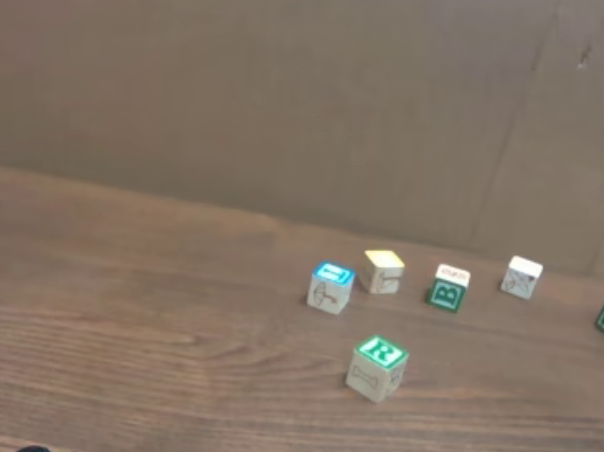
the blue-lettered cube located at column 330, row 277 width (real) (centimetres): 3.5
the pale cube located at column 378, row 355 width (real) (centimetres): 3.8
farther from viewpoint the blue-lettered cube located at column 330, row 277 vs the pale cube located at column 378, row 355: blue-lettered cube
